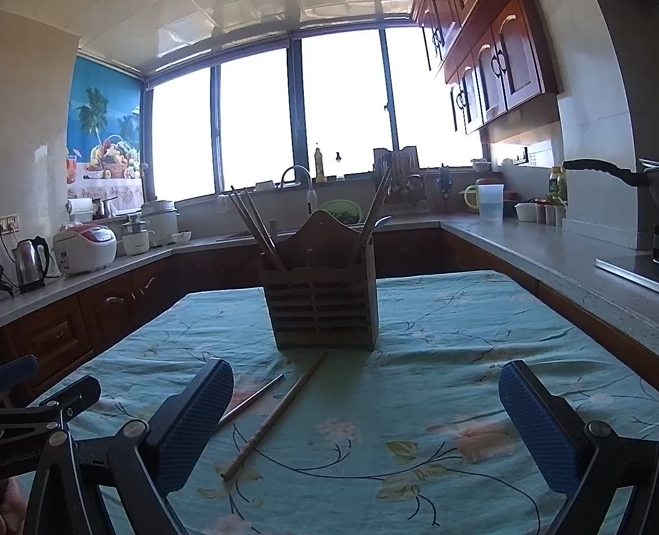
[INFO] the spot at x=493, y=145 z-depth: 1.72 meters.
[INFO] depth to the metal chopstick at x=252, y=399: 0.30 meters.
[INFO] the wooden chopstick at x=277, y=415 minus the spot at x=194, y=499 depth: 0.10 meters.
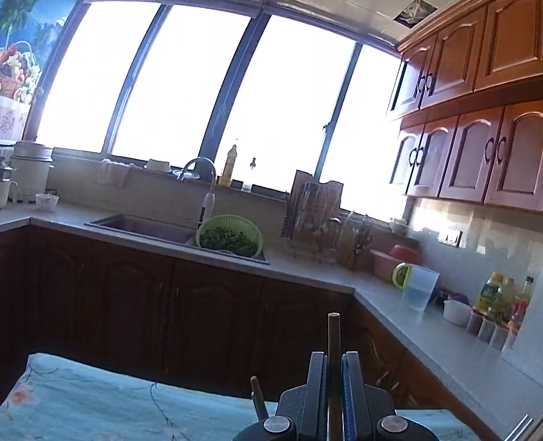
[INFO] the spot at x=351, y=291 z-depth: 1.25 meters.
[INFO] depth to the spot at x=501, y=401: 0.49 meters.
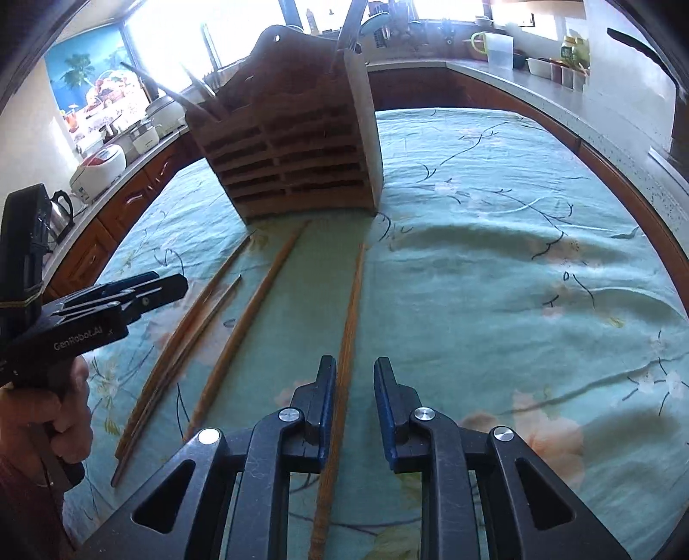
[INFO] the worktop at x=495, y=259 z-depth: 0.15 meters.
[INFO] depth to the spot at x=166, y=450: 0.12 meters.
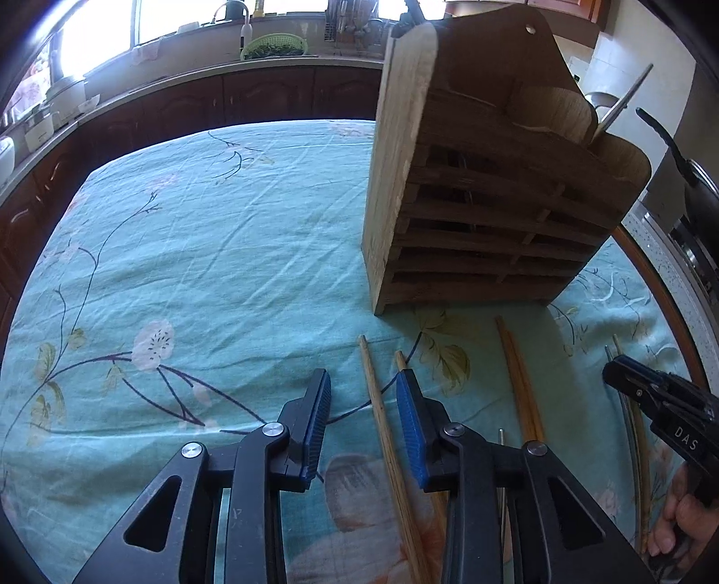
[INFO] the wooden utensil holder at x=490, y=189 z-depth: 0.11 meters.
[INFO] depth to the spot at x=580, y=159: 0.09 meters.
